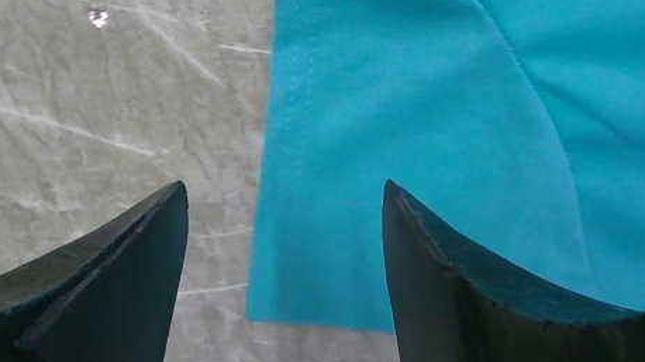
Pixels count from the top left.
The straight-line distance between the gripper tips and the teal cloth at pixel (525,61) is 0.108 meters.
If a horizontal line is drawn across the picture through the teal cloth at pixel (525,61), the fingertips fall below it.
